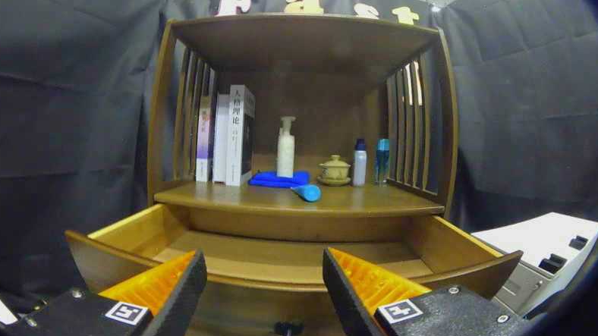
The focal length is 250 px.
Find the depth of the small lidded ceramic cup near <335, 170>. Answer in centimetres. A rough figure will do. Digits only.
62
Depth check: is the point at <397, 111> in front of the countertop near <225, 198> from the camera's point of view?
No.
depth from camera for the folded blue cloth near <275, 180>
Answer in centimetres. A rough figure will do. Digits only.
60
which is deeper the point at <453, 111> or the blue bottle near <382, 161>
blue bottle near <382, 161>
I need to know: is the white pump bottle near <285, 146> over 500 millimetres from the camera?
Yes.
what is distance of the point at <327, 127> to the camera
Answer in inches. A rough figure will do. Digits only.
29
